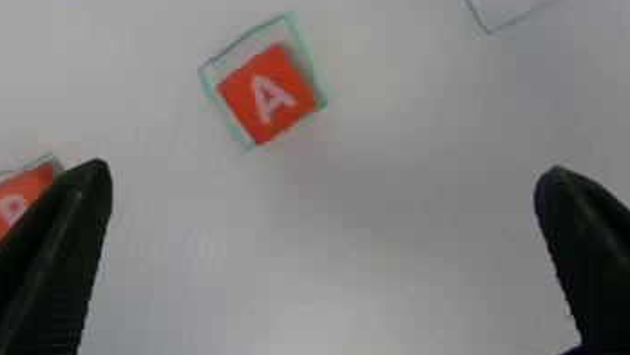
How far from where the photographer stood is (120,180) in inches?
9.55

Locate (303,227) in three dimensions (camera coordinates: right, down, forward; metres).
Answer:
(-0.006, 0.022, 0.259)

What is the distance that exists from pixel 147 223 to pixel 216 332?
6.0 centimetres

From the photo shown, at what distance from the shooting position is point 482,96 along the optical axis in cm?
25.7

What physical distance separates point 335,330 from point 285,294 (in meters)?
0.031

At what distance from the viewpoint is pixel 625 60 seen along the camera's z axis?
0.262 meters

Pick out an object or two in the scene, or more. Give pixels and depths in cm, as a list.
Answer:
- block (267,96): 22.9 cm

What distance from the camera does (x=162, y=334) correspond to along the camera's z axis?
26.1 cm

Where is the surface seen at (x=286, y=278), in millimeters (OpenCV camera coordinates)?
(-13, 46, 263)

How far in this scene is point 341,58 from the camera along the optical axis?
244 millimetres

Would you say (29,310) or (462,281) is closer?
(29,310)

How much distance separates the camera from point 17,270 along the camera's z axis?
89 mm

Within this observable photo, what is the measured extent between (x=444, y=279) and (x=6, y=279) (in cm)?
21.8

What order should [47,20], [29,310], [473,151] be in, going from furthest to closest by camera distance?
[473,151], [47,20], [29,310]

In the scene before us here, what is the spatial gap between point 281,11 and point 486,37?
0.086 meters

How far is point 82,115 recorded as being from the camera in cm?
23.4

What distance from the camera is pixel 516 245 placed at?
275 mm
